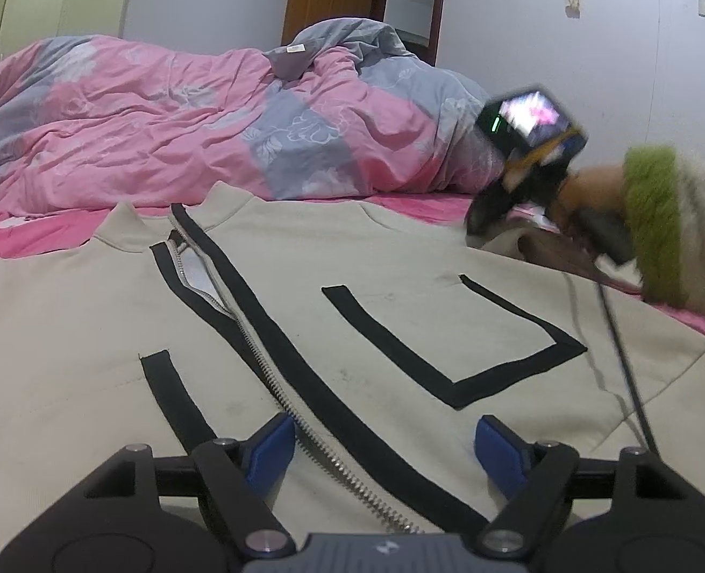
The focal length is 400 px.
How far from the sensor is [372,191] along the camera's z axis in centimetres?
64.8

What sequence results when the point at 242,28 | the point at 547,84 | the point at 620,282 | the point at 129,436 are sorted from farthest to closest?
the point at 242,28 > the point at 547,84 > the point at 620,282 > the point at 129,436

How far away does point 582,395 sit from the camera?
171 millimetres

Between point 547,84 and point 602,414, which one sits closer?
point 602,414

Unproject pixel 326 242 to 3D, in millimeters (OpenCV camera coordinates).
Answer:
(-24, -40, 367)

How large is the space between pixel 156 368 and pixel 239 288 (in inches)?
3.61

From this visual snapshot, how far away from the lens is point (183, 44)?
1943 millimetres

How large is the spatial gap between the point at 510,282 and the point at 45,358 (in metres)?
0.32

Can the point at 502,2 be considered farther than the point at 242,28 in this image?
No

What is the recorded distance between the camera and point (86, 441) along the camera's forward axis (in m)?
0.13

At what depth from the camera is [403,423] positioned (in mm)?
151

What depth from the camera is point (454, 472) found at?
0.13 metres

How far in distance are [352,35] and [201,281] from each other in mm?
772

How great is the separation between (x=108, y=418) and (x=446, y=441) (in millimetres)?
141

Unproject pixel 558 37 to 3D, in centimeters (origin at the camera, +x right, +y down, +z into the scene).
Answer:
(82.1, -107.7, 128.5)

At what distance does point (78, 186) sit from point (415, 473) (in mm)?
646

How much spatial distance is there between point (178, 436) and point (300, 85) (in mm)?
799

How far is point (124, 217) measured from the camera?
0.38m

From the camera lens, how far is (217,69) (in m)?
0.79

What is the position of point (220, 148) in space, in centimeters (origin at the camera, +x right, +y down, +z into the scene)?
(-19.5, -20.6, 54.9)

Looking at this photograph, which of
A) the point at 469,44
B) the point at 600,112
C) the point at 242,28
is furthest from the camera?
the point at 242,28

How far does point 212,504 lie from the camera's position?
6.9cm
